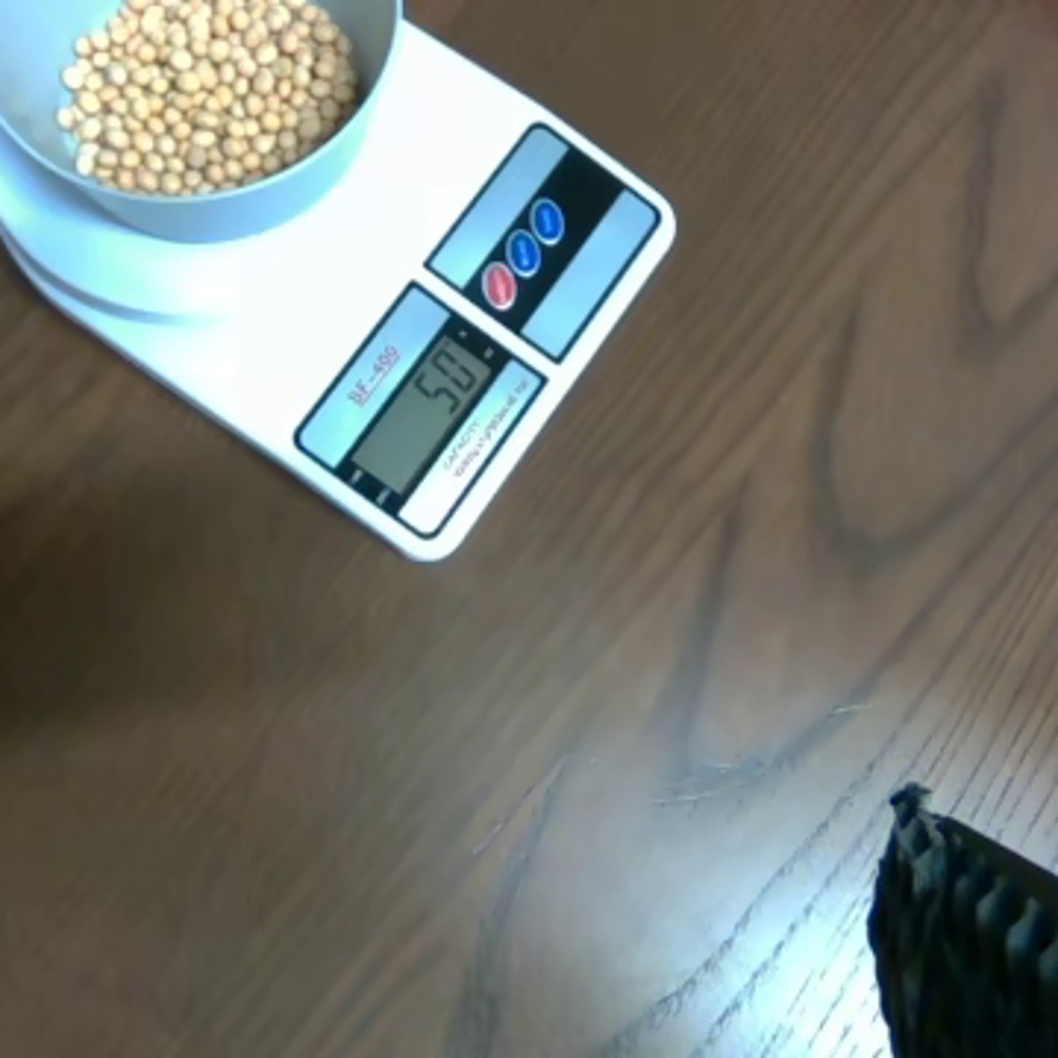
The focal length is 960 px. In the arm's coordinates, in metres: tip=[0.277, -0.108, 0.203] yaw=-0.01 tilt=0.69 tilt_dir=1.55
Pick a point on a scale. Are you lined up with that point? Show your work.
Scale: at (383, 333)
Going straight down, the gripper lands at: (421, 794)
Error right in the picture ≈ -0.014 m
Error up in the picture ≈ 0.144 m
Picture right, in the arm's axes = (cos(yaw), sin(yaw)) = (cos(-0.01), sin(-0.01)) = (1.000, -0.010)
Picture up, in the arm's axes = (-sin(yaw), cos(yaw)) = (0.010, 1.000)
Move = error right * picture right + error up * picture up = -0.014 * (1.000, -0.010) + 0.144 * (0.010, 1.000) = (-0.013, 0.144) m
Goal = tip + move = (0.277, -0.108) + (-0.013, 0.144) = (0.264, 0.036) m
Distance to move = sqrt((-0.013)^2 + 0.144^2) = 0.145 m
Lined up (within 0.02 m)? 0.145 >= 0.02, so no
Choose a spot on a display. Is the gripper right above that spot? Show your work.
Display: at (448, 380)
Going straight down, the gripper lands at: (421, 794)
Error right in the picture ≈ 0.007 m
Error up in the picture ≈ 0.130 m
Picture right, in the arm's axes = (cos(yaw), sin(yaw)) = (cos(-0.01), sin(-0.01)) = (1.000, -0.010)
Picture up, in the arm's axes = (-sin(yaw), cos(yaw)) = (0.010, 1.000)
Move = error right * picture right + error up * picture up = 0.007 * (1.000, -0.010) + 0.130 * (0.010, 1.000) = (0.008, 0.130) m
Goal = tip + move = (0.277, -0.108) + (0.008, 0.130) = (0.285, 0.022) m
Distance to move = sqrt(0.008^2 + 0.130^2) = 0.130 m
Lined up (within 0.02 m)? 0.130 >= 0.02, so no
